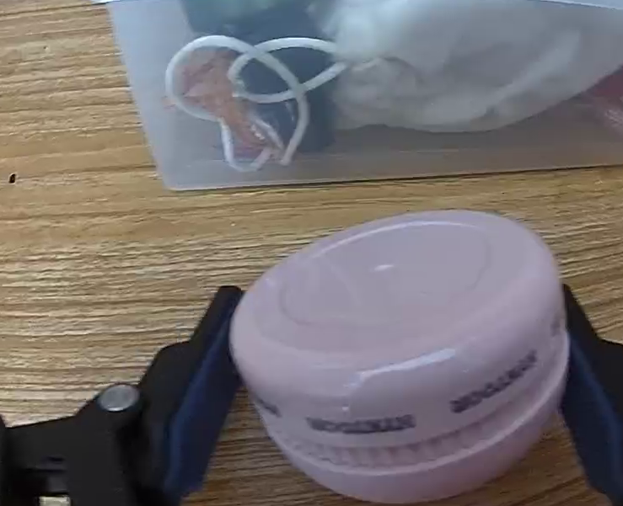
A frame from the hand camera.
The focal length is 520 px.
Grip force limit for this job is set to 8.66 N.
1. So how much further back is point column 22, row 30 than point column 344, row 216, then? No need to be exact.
Approx. 3 cm.
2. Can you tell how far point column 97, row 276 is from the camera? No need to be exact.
Approx. 14 cm.
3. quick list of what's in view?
pink round container, gripper fingers, translucent bin with assorted items, wood-grain surface
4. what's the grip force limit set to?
The grip force limit is set to 8.66 N.
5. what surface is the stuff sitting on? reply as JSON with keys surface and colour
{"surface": "wood-grain", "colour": "brown"}
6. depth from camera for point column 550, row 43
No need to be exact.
Approx. 11 cm.
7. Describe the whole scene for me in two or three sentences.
A gripper with dark fingers has a round, pale pink lidded container between its jaws, with dark lettering around the side. Behind it is a translucent plastic bin holding a white cord loop, something white and soft-looking, and other items. Everything is over a brown wood-grain surface.
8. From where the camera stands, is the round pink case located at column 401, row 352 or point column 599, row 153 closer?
The round pink case located at column 401, row 352.
